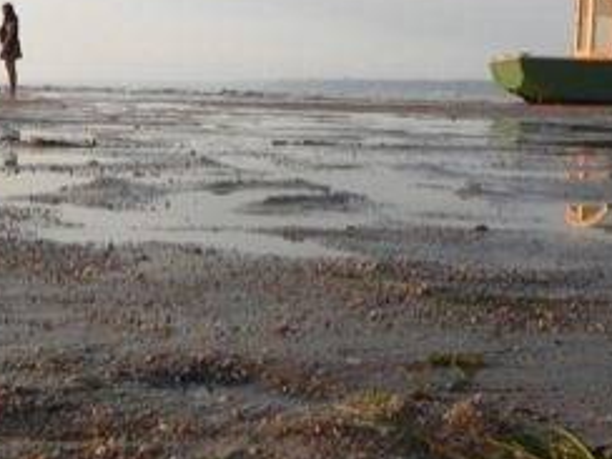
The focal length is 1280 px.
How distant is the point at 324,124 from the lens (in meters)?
22.4

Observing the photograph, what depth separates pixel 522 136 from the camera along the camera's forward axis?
59.2 ft

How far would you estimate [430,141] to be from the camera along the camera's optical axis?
56.2 feet

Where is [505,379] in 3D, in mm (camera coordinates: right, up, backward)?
(602, -457, -3910)

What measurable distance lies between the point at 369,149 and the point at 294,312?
10345 mm

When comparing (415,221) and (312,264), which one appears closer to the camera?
(312,264)

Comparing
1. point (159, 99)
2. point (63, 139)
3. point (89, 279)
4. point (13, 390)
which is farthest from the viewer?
point (159, 99)

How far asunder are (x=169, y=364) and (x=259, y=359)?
0.29m

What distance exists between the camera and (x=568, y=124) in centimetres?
2195

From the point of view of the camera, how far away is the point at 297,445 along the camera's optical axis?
2943 mm

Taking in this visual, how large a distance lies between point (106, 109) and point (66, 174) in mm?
17294

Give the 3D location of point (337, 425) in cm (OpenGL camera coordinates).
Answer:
(7, -47, -304)

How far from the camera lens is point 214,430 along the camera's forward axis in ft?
10.4

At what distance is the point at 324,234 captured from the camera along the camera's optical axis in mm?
7131

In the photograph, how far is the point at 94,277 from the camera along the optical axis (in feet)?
17.9

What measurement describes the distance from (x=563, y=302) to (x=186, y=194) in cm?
432

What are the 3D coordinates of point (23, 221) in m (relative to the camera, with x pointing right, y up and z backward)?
(-1.62, 0.04, -7.28)

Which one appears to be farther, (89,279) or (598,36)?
(598,36)

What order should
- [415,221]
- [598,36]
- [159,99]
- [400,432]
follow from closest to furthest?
[400,432]
[415,221]
[598,36]
[159,99]

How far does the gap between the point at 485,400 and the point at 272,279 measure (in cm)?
205

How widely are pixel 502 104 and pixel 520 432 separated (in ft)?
111

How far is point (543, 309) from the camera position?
5030 millimetres
